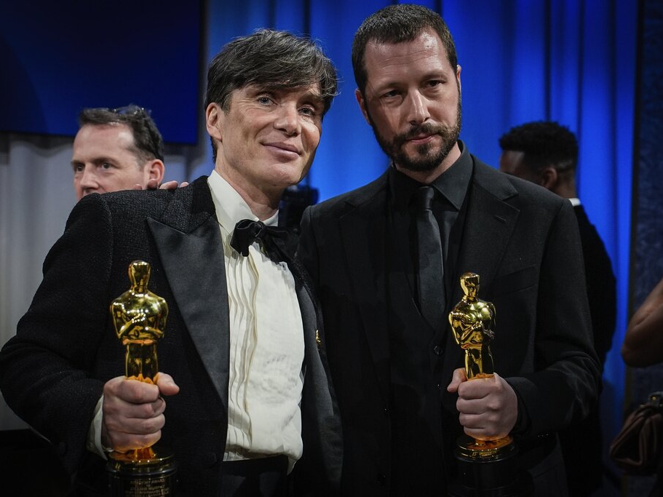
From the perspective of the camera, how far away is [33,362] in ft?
4.75

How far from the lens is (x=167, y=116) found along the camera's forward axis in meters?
3.53

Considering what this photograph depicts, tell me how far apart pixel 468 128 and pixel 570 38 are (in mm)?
871

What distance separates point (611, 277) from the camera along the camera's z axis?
3.37m

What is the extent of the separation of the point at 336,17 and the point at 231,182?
233 cm

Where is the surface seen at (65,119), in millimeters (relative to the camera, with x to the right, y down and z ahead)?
(-1230, -596, 3329)

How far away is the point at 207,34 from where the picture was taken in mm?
3641

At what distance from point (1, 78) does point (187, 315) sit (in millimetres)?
2246

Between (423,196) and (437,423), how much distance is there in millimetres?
606

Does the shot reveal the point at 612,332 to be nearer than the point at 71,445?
No

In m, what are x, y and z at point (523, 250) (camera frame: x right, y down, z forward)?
(0.50, 0.01, 1.86)

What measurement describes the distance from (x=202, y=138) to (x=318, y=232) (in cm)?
173

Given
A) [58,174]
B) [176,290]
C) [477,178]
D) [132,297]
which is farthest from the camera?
[58,174]

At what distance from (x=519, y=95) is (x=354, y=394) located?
2912 mm

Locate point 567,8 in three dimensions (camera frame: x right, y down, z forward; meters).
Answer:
(1.41, -1.44, 4.33)

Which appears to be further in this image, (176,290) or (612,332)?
(612,332)

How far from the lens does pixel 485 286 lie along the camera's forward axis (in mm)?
1842

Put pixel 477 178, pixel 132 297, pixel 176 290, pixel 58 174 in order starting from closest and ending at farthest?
pixel 132 297 → pixel 176 290 → pixel 477 178 → pixel 58 174

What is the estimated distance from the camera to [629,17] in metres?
4.41

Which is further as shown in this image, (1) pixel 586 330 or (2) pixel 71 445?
(1) pixel 586 330

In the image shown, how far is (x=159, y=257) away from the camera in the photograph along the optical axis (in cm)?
161

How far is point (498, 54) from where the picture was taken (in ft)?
13.8

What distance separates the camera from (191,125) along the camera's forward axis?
11.7 feet
